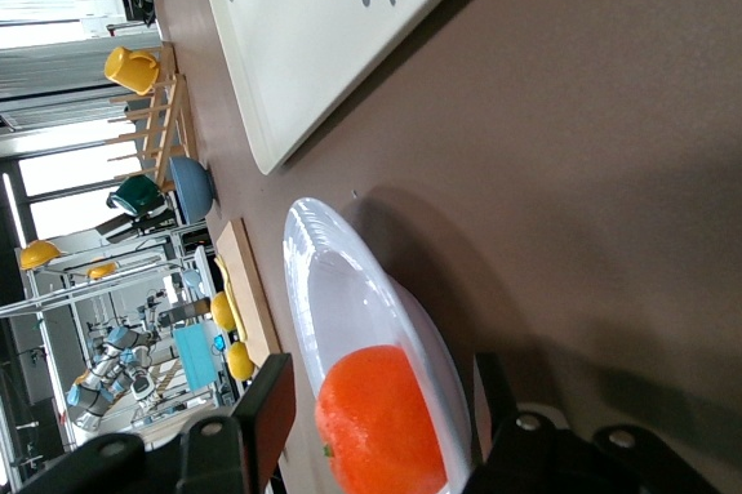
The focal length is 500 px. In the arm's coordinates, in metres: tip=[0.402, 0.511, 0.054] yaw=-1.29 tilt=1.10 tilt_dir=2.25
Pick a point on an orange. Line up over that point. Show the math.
Orange: pixel (382, 422)
Going straight down, the gripper lands at: (426, 354)
Gap right in the picture: about -0.023 m
Gap up in the picture: about -0.055 m
Picture right, in the arm's axes = (cos(yaw), sin(yaw)) = (cos(-1.29), sin(-1.29)) = (0.277, -0.961)
Picture up, in the arm's axes = (-sin(yaw), cos(yaw)) = (0.961, 0.277)
Move = gap right * picture right + gap up * picture up = -0.023 * (0.277, -0.961) + (-0.055) * (0.961, 0.277) = (-0.059, 0.007) m
Goal = tip + move = (0.402, 0.511) + (-0.059, 0.007) = (0.343, 0.518) m
Distance to move = sqrt((-0.059)^2 + 0.007^2) = 0.059 m
Lined up to begin with (within 0.02 m)? 0.059 >= 0.02, so no
